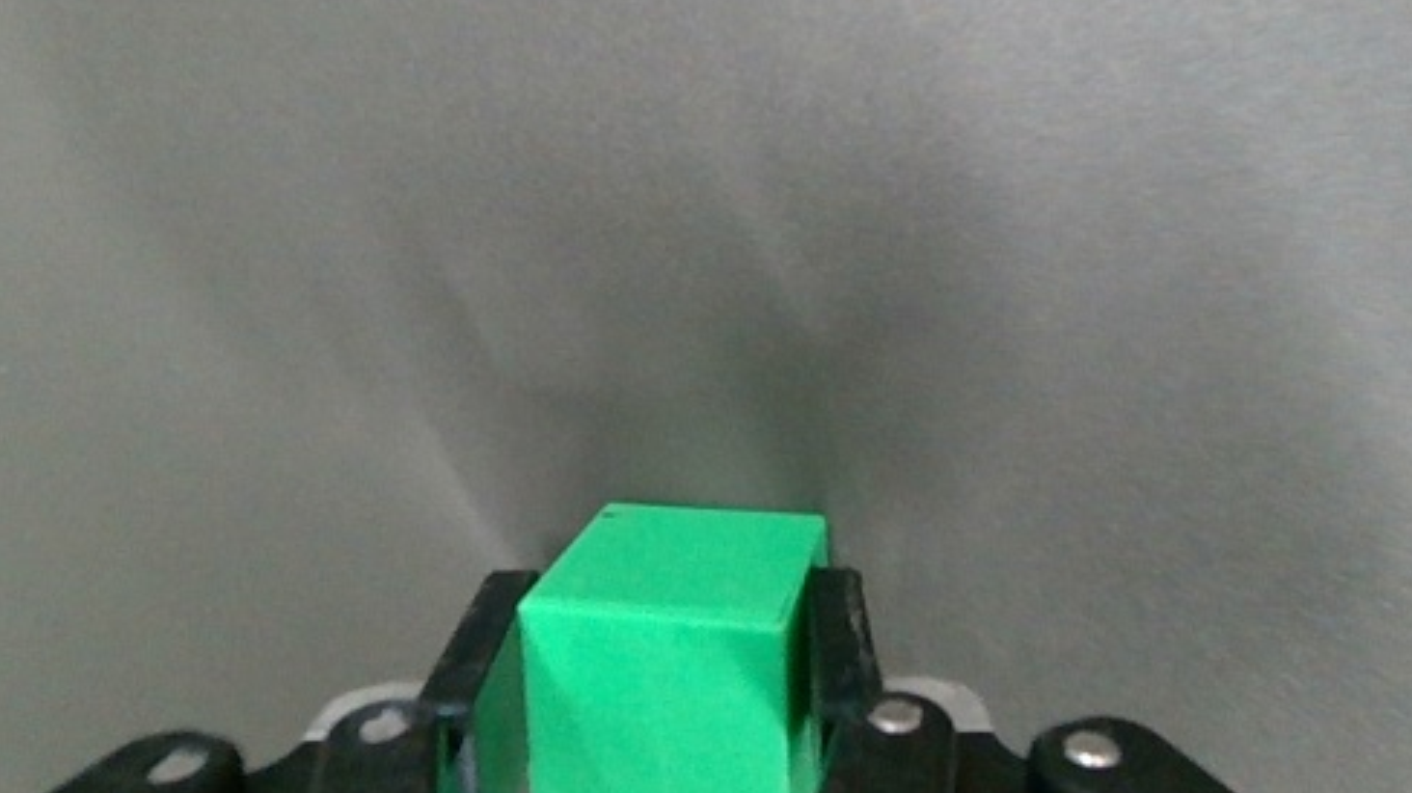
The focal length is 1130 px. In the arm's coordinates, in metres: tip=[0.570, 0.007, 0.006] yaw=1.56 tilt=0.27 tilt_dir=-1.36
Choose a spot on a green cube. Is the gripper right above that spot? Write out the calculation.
Green cube: pixel (672, 690)
Where the gripper would land: (673, 682)
Offset right in the picture ≈ 0.009 m
Offset up in the picture ≈ 0.014 m
Picture right, in the arm's axes = (cos(yaw), sin(yaw)) = (cos(1.56), sin(1.56)) = (0.011, 1.000)
Picture up, in the arm's axes = (-sin(yaw), cos(yaw)) = (-1.000, 0.011)
Move = offset right × picture right + offset up × picture up = 0.009 × (0.011, 1.000) + 0.014 × (-1.000, 0.011) = (-0.014, 0.009) m
New position = tip + move = (0.570, 0.007) + (-0.014, 0.009) = (0.556, 0.016) m
Distance to move = √((-0.014)² + 0.009²) = 0.017 m
Lined up (within 0.02 m)? 0.017 < 0.02, so yes
